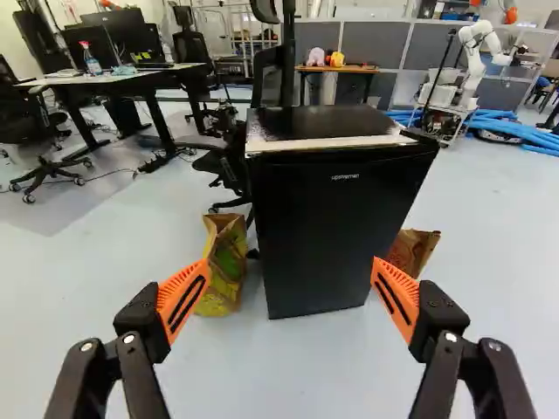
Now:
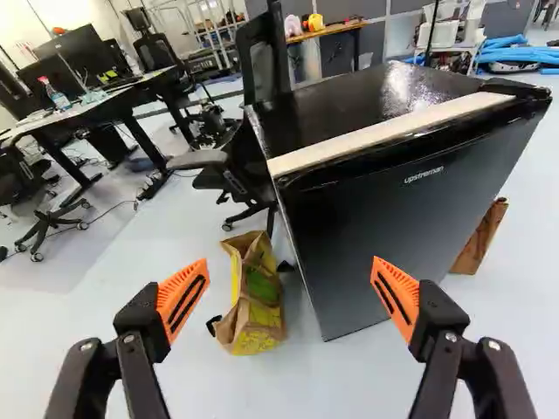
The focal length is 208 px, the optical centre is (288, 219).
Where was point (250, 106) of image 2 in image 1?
[253, 109]
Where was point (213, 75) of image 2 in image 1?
[238, 80]
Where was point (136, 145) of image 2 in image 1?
[150, 123]
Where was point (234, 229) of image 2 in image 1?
[219, 212]
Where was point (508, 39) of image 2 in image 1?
[500, 113]
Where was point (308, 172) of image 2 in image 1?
[268, 154]
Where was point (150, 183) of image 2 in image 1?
[154, 159]
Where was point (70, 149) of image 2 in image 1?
[85, 111]
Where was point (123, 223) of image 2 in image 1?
[119, 188]
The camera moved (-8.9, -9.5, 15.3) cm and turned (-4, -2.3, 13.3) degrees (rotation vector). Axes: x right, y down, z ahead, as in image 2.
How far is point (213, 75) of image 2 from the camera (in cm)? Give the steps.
Match in image 1: (238, 80)
Lens distortion: small
Without the rotation = (238, 80) rotated by (4, 2.3, -13.3) degrees = (211, 75)
Shift in x = 211 - 213 = -2 px, too small to triangulate
Depth ~ 506.9 cm
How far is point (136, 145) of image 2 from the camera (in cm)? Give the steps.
Match in image 1: (150, 123)
Lens distortion: small
Without the rotation = (150, 123) rotated by (4, 2.3, -13.3) degrees = (138, 142)
Shift in y = 142 - 145 = -3 px, too small to triangulate
Depth ~ 312.5 cm
